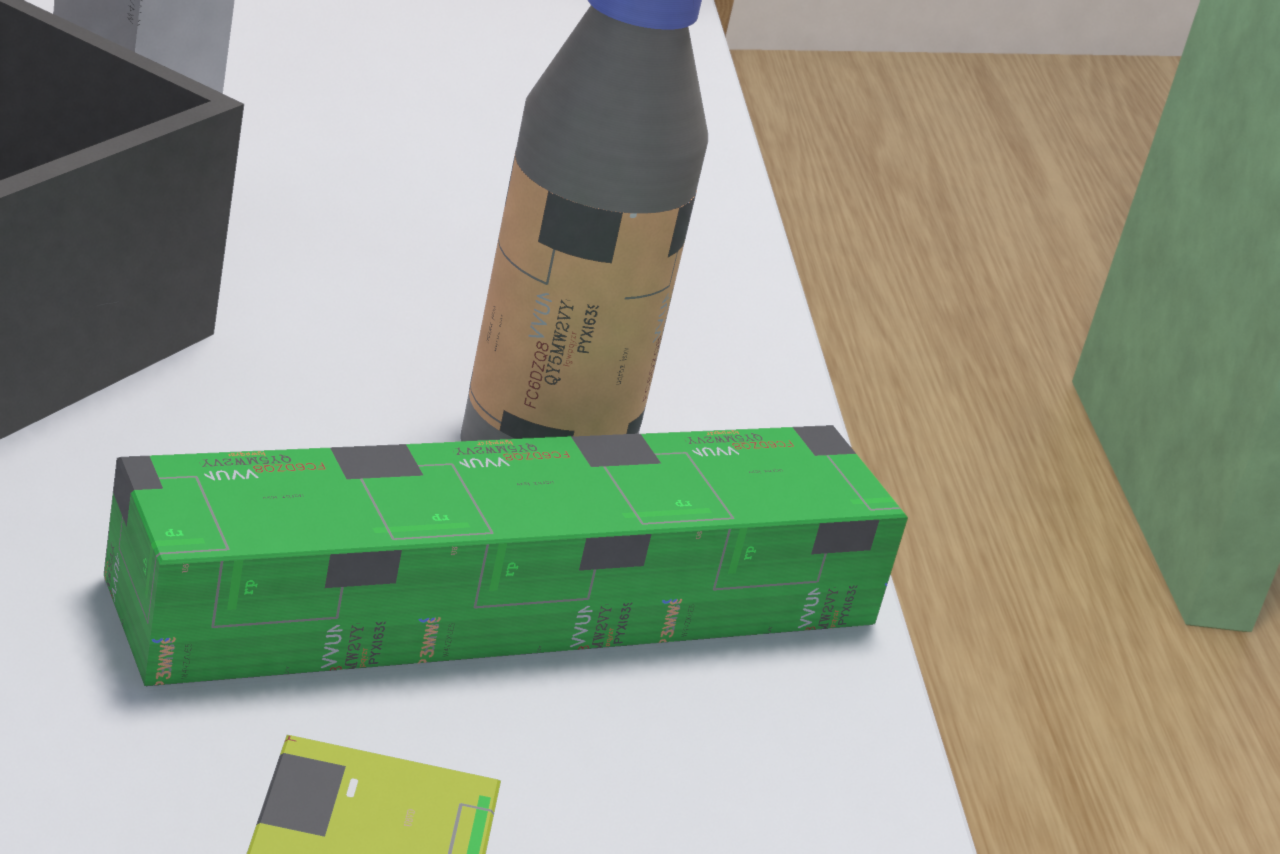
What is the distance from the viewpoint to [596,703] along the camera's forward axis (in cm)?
61.8

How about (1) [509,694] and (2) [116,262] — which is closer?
(1) [509,694]

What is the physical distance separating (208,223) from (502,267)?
9.2 centimetres

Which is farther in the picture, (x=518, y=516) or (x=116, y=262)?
(x=116, y=262)

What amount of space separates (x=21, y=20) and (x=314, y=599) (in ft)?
0.75

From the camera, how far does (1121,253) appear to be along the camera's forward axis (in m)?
2.77

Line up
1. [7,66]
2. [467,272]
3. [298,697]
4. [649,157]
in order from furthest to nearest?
1. [467,272]
2. [7,66]
3. [649,157]
4. [298,697]

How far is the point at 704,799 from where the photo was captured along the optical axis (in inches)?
23.40

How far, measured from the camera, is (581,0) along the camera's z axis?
102.3 cm

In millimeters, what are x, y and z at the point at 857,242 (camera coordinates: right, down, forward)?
(270, -229, 3087)

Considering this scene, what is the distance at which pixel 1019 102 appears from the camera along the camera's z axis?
360.4cm

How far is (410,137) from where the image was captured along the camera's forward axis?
87.7 cm

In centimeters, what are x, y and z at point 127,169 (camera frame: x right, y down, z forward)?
(-13.6, -6.8, 66.2)

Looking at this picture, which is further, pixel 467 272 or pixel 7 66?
pixel 467 272

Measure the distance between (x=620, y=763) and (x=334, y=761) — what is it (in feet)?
0.34

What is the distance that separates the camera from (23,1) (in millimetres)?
725

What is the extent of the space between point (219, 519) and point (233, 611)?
0.02 meters

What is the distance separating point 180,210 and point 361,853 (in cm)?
25.6

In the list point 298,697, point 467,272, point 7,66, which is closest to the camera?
point 298,697

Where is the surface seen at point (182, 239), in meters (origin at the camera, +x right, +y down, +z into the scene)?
(-0.128, -0.053, 0.698)

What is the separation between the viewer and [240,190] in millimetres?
816

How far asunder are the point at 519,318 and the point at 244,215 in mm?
164

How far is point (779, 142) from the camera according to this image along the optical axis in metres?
3.30
